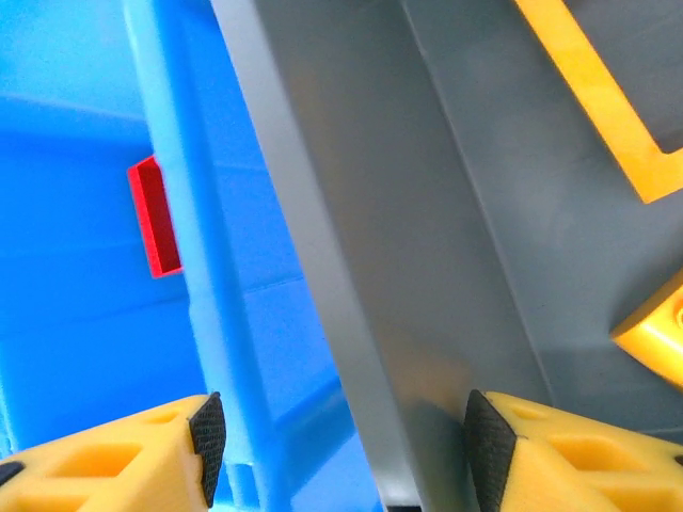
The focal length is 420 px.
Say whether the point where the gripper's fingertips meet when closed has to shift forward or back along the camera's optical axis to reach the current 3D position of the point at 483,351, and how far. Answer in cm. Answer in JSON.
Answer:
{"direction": "forward", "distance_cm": 3.0}

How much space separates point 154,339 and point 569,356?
7.95 inches

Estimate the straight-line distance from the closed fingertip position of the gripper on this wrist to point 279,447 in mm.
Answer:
20

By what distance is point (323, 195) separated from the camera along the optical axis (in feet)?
0.276

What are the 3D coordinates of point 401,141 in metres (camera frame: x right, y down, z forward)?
(0.019, -0.034, 0.123)

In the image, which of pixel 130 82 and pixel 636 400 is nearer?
pixel 636 400

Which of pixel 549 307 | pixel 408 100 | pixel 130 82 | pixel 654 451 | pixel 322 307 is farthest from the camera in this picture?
pixel 130 82

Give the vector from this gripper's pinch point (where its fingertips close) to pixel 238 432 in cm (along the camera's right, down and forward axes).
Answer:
(-2.4, 0.5, 0.3)

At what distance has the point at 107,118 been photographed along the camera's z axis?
0.732 feet

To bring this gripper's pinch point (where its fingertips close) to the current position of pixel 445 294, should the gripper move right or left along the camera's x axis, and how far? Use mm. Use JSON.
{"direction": "right", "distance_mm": 28}

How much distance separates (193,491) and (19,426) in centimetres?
14.6

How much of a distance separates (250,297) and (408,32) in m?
0.125

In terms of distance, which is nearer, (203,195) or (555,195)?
(203,195)

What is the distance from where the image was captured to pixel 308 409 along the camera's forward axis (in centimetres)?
11.2

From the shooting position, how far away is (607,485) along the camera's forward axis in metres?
0.056

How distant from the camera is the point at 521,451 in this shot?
6.6 centimetres

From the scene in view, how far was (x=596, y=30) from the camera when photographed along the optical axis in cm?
13.9

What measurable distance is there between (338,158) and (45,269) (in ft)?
0.561

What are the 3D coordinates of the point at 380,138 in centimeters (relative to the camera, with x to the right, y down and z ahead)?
(1.2, -3.2, 11.3)

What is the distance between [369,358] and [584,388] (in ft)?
0.395

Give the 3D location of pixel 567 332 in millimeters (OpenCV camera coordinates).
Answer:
(88, 29, 159)

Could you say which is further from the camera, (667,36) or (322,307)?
(667,36)

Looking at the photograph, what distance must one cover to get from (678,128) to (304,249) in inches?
5.16

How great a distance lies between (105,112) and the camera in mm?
219

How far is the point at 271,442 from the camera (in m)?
0.099

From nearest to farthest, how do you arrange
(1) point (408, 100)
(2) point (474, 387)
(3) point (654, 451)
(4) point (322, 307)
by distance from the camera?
(3) point (654, 451)
(4) point (322, 307)
(2) point (474, 387)
(1) point (408, 100)

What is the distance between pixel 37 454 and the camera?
65 mm
